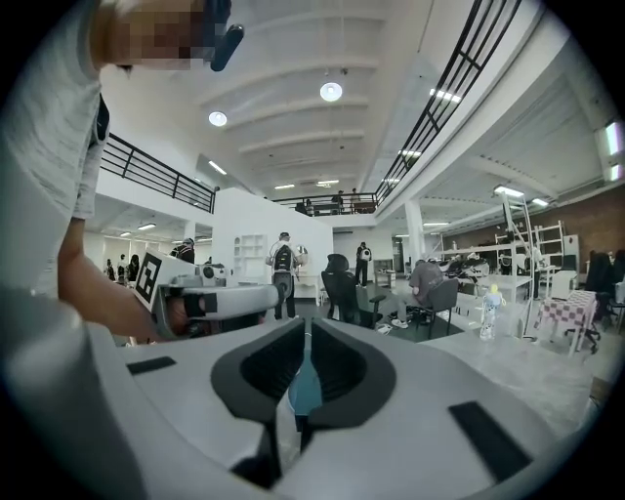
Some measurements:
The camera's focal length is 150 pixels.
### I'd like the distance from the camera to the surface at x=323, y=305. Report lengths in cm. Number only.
348.4

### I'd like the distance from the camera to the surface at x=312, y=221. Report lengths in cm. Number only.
409.4

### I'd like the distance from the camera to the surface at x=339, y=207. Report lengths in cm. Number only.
563.8

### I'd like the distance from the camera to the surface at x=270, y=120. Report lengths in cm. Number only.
438.2

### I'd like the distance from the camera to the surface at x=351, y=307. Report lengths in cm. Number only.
143.2

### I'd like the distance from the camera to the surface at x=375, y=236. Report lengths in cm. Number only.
587.6

